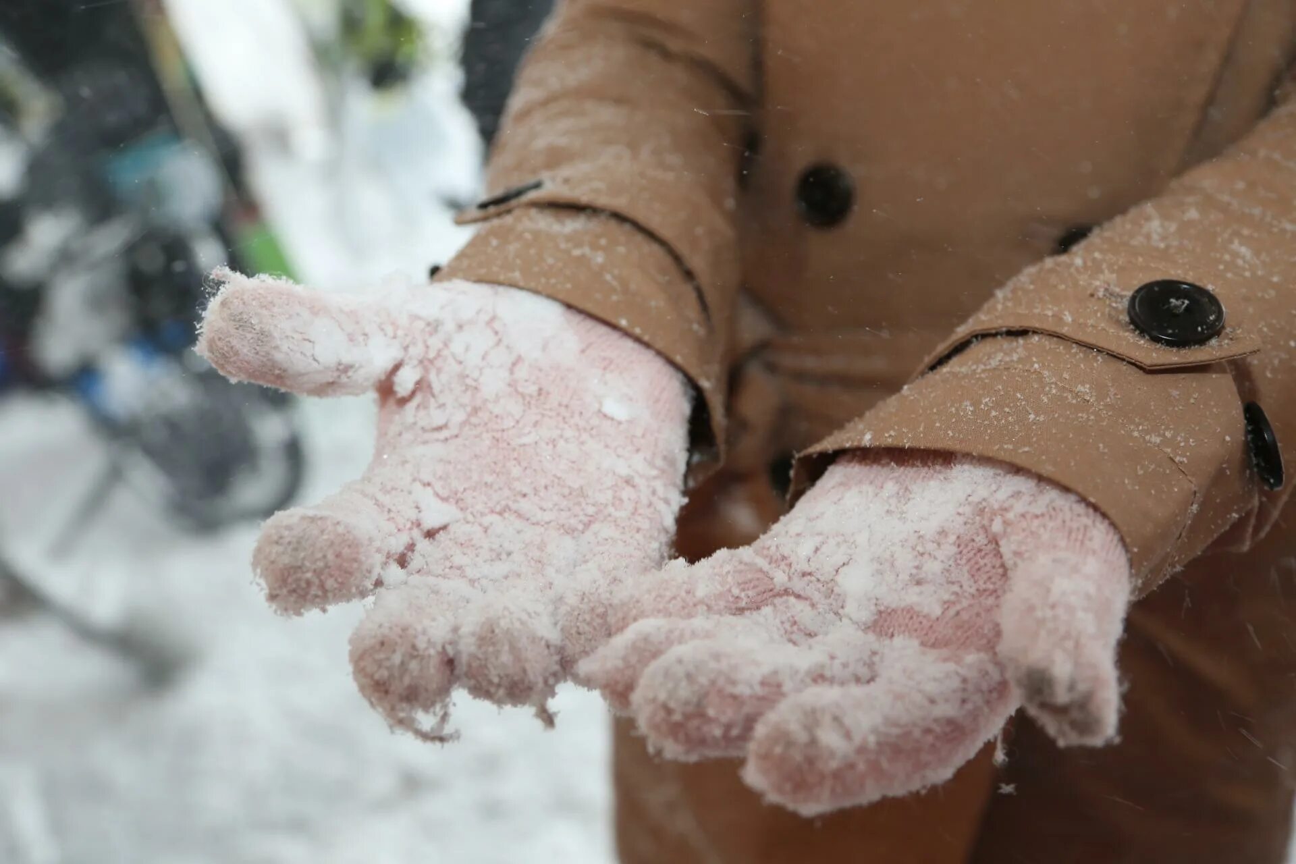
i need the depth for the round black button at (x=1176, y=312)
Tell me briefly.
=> 35.0 cm or so.
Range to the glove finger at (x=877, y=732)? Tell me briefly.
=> Roughly 27.9 cm.
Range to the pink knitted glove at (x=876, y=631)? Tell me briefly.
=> 31.7 cm or so.
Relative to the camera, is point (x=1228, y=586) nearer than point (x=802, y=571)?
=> no
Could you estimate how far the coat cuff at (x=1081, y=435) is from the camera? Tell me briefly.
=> 32.7 cm.
